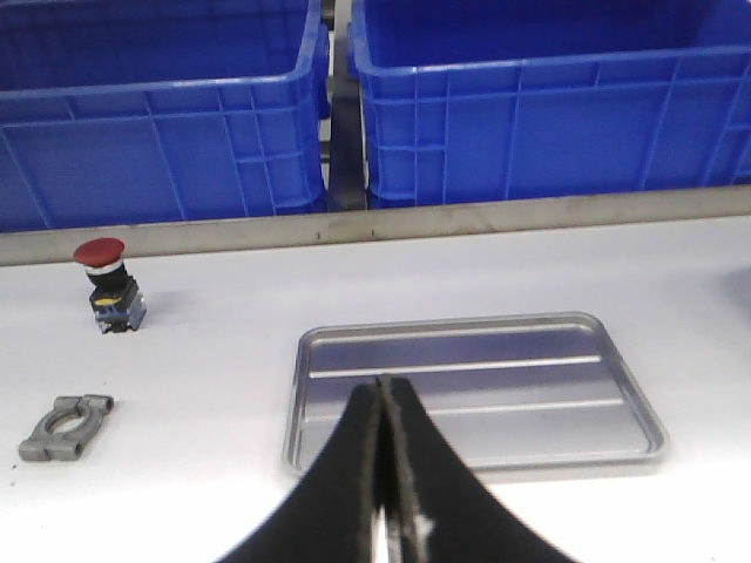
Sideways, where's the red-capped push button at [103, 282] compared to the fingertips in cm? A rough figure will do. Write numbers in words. left twenty-two centimetres
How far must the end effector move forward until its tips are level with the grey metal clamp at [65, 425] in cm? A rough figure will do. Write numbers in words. twenty-four centimetres
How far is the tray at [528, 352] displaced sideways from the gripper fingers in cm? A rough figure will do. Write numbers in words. right eleven centimetres
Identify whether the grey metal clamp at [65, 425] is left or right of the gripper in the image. left
